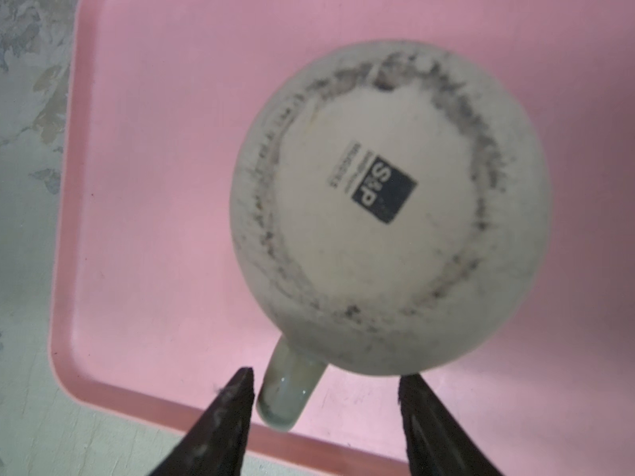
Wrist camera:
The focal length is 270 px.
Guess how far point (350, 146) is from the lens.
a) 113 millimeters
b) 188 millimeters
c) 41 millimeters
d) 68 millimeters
d
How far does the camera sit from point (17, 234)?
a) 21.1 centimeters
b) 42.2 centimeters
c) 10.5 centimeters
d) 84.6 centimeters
a
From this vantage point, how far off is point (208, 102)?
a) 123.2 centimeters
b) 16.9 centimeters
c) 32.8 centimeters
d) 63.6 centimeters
b
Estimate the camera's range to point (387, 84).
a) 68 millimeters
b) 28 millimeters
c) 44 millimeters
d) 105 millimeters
a
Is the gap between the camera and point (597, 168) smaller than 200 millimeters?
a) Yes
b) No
a
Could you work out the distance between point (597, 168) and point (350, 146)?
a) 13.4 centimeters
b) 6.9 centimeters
a
